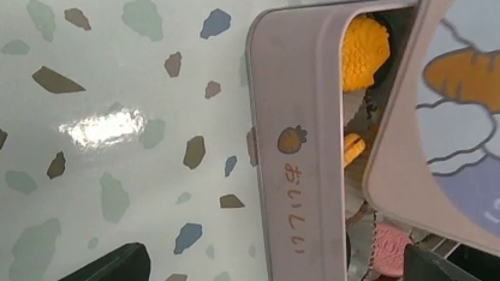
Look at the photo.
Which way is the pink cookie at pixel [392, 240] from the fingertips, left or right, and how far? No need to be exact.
7 cm to the right.

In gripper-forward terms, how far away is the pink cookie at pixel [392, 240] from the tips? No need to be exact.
Approx. 10 cm.

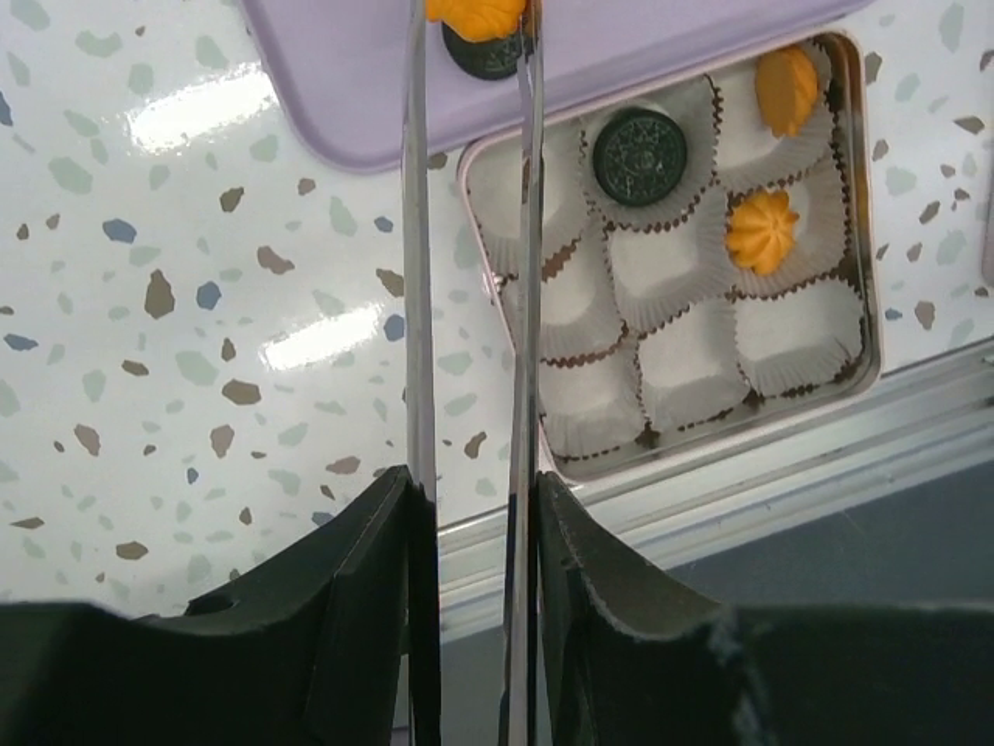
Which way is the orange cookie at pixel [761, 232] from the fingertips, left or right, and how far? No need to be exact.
14 cm to the right.

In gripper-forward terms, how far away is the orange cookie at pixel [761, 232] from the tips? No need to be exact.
Approx. 18 cm.

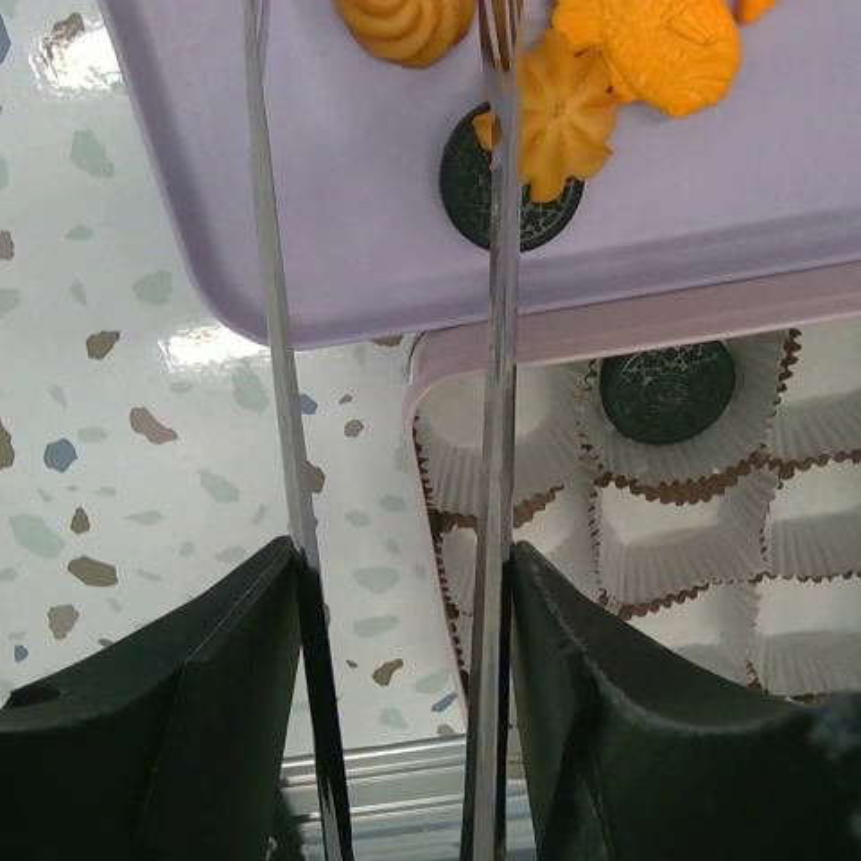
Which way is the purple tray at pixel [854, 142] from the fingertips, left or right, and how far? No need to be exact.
14 cm to the right.

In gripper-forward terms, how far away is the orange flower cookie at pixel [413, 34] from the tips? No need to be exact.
Approx. 14 cm.

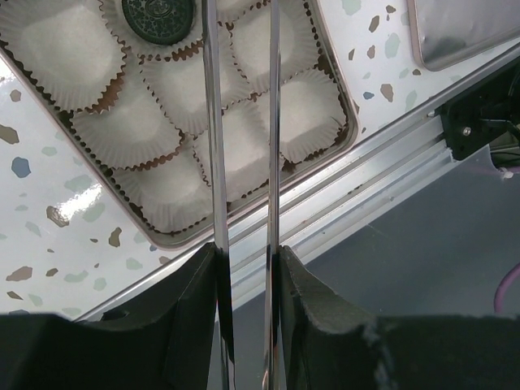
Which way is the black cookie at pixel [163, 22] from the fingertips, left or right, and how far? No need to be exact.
6 cm to the left.

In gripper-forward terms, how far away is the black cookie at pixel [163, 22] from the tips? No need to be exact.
Approx. 15 cm.

